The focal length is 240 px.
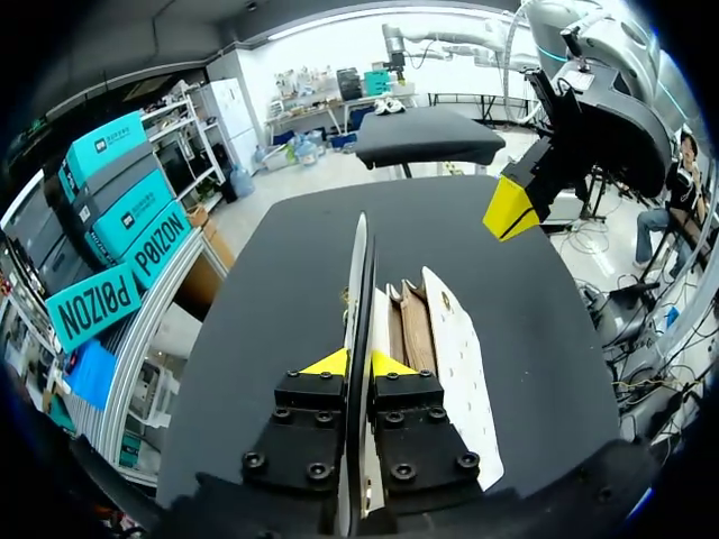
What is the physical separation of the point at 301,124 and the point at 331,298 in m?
4.840

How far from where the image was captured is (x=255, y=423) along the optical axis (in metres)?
0.251

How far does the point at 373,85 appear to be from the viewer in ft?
11.447

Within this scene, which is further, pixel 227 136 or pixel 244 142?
pixel 244 142

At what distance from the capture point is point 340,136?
3.815 metres

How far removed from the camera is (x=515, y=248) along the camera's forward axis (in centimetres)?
38.2

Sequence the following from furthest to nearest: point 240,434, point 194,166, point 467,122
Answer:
point 194,166 > point 467,122 > point 240,434

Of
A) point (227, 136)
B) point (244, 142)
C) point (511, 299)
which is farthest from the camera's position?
point (244, 142)

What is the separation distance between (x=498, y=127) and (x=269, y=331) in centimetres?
531.0

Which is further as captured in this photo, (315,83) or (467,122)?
(315,83)

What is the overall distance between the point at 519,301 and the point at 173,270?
98.5 cm

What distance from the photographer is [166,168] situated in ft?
7.360

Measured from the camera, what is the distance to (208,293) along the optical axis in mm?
1016

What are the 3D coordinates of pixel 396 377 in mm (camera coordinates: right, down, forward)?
(15, 44, 87)

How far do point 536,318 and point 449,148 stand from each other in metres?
0.876

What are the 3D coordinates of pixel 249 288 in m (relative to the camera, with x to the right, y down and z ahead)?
(-0.225, 0.042, 0.453)

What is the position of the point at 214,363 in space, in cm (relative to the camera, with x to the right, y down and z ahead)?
(-25.1, 16.6, 33.2)

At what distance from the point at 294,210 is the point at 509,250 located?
0.554m

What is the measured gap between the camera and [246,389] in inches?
11.52

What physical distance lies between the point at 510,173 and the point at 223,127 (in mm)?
4343

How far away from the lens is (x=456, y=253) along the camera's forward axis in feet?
1.334

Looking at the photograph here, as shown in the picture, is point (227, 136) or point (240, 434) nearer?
point (240, 434)

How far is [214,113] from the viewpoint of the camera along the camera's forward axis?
2.786 m
